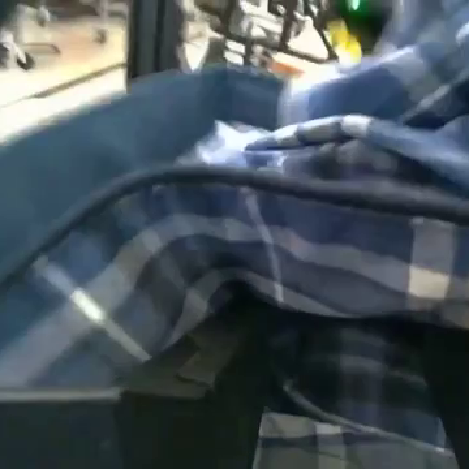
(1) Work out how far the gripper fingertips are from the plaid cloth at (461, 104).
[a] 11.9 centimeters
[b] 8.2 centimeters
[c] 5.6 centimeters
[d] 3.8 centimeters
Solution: [c]
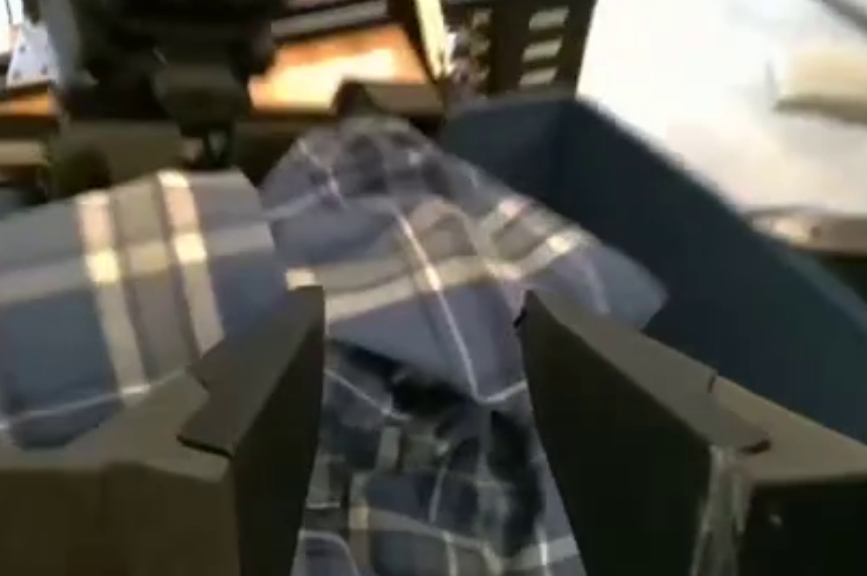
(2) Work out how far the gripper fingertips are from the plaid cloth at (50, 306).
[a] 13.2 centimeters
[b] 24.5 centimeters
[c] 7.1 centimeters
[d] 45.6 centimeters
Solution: [c]
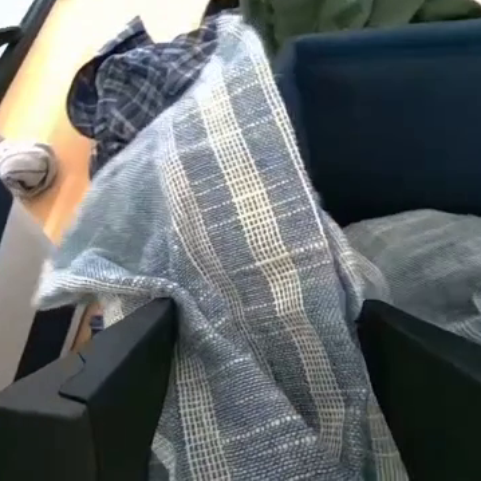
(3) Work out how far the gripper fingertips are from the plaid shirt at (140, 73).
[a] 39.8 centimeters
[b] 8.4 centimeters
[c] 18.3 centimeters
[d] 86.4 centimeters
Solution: [a]
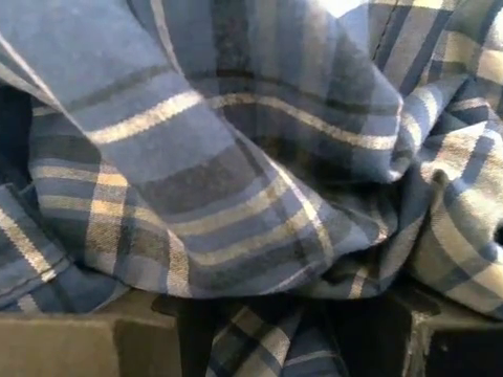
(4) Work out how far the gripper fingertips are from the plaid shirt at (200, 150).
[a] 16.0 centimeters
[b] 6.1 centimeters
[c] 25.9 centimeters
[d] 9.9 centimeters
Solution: [b]
